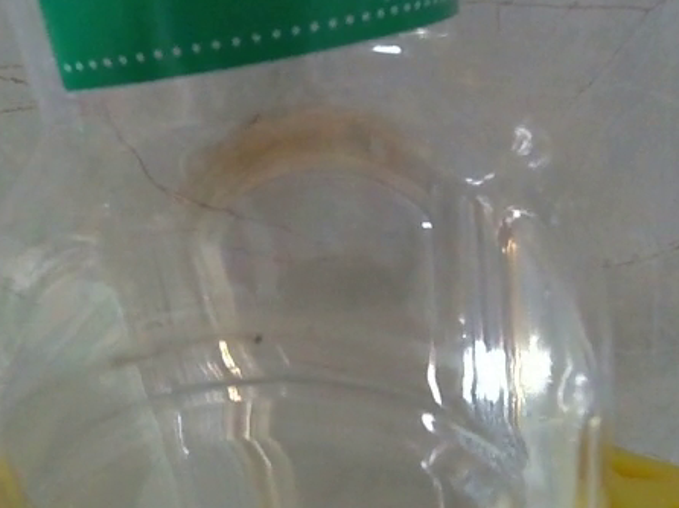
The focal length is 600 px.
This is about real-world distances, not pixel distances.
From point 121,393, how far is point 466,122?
7.3 centimetres

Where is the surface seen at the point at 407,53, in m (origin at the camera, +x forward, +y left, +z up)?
(0.087, -0.010, 0.029)

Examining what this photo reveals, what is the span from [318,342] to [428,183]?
3.2 centimetres

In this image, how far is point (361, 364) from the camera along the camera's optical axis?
103 mm

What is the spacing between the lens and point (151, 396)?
0.337 feet

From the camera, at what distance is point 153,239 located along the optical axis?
97 mm

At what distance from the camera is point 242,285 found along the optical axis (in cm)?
9.9

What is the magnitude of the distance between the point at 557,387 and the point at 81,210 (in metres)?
0.09

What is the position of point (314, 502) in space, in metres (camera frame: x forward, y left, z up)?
(0.112, 0.005, -0.047)

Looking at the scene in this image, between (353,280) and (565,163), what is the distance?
38 mm

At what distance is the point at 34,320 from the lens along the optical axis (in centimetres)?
10.1

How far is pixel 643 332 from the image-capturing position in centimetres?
10.7

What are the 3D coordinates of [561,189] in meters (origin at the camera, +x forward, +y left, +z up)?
(0.096, -0.035, 0.010)

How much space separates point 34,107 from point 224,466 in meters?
0.07

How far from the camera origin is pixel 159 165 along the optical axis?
93mm

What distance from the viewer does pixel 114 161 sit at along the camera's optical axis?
0.09m

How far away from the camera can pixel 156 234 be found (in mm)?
97

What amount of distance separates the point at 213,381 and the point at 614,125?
7.6 cm
